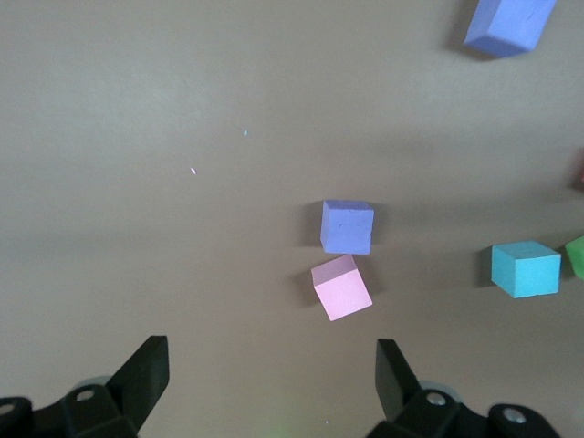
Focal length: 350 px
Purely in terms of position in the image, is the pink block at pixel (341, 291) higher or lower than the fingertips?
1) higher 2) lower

1

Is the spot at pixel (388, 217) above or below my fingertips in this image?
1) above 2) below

1

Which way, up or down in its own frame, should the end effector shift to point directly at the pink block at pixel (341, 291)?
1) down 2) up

1

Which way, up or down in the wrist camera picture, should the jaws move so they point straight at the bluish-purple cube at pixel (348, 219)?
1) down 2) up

2

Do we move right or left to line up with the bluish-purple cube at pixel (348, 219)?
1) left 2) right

2

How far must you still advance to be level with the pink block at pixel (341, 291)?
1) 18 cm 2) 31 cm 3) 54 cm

2

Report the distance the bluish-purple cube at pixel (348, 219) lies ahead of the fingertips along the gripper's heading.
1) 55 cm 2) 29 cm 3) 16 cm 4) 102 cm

2

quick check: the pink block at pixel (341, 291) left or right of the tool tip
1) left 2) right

2

